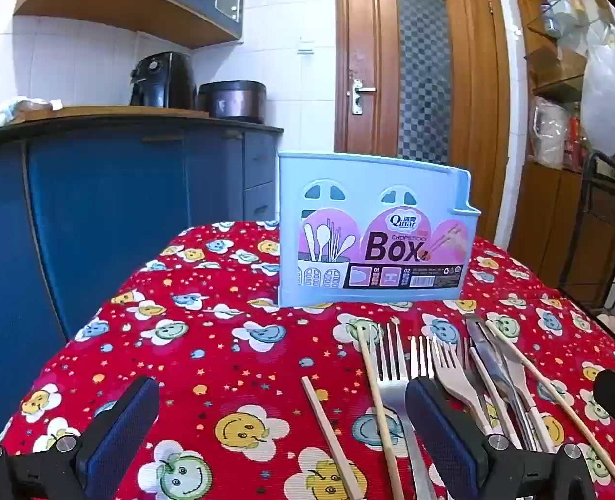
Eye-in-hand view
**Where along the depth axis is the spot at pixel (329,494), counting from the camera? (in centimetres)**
10.2 cm.

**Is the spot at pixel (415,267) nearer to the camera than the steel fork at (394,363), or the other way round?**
The steel fork at (394,363).

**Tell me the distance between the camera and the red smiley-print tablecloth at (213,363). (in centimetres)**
18.2 cm.

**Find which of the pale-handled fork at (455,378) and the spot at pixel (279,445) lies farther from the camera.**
The pale-handled fork at (455,378).

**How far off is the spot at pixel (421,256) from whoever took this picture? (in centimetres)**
25.5 cm.

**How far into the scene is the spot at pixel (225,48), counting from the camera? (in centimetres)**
133.2 cm.

